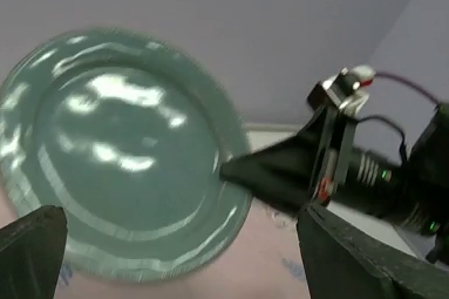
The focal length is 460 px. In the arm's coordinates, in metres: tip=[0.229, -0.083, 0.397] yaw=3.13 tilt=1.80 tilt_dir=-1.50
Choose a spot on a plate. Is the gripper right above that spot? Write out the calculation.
Plate: at (116, 133)
Spot straight below the gripper: below the picture
Error right in the picture: about -0.018 m
Error up in the picture: about 0.197 m
Picture right, in the arm's axes = (cos(yaw), sin(yaw)) = (cos(3.13), sin(3.13)) = (-1.000, 0.012)
Picture up, in the arm's axes = (-sin(yaw), cos(yaw)) = (-0.012, -1.000)
Move = error right * picture right + error up * picture up = -0.018 * (-1.000, 0.012) + 0.197 * (-0.012, -1.000) = (0.016, -0.197) m
Goal = tip + move = (0.229, -0.083) + (0.016, -0.197) = (0.245, -0.280) m
Length of the move = sqrt(0.016^2 + (-0.197)^2) = 0.198 m
Lined up (within 0.02 m)? 0.198 >= 0.02, so no
